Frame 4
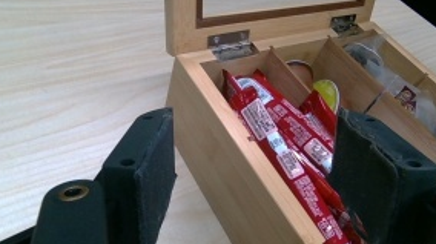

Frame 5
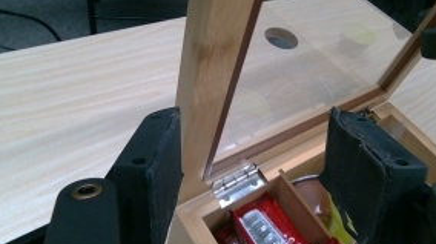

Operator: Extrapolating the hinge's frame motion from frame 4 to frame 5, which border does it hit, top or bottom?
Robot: Bottom
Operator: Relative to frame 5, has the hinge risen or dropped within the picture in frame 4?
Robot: Risen
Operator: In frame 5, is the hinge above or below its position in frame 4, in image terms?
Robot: Below
